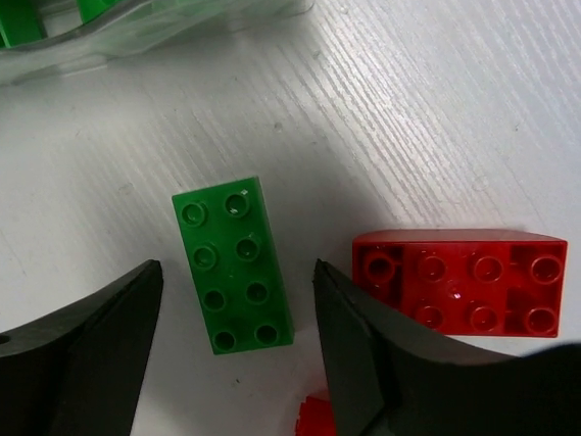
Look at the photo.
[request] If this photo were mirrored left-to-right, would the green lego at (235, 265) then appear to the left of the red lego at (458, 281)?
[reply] No
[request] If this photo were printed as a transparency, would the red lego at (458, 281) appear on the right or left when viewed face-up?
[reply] Right
